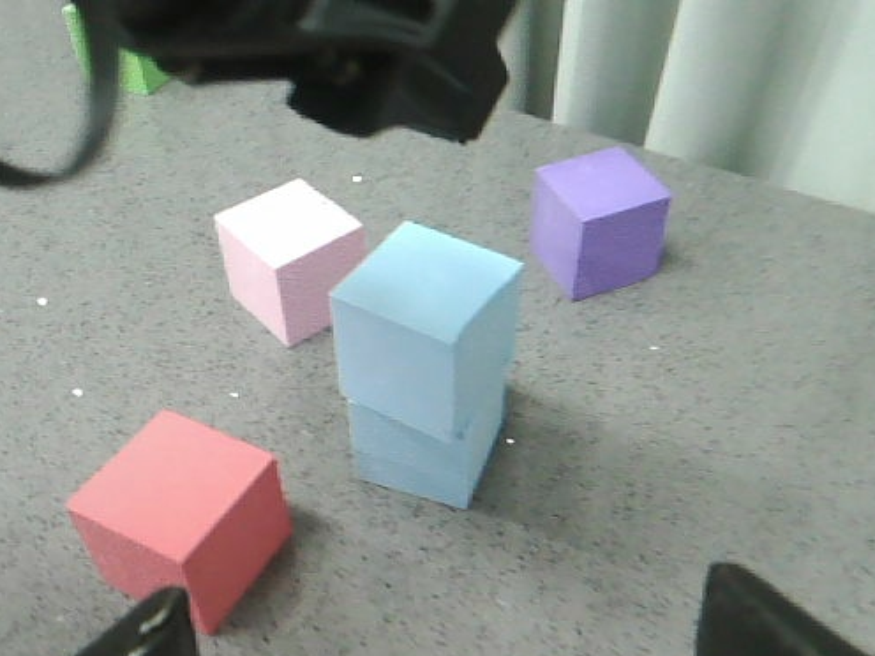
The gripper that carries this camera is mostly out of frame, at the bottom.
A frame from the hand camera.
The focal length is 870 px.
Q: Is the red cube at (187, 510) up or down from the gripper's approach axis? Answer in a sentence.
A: In the gripper's own frame, pointing straight at the red cube at (187, 510) requires the gripper to move down.
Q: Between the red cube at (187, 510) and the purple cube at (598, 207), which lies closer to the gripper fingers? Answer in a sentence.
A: Out of the red cube at (187, 510) and the purple cube at (598, 207), the TCP is closer to the red cube.
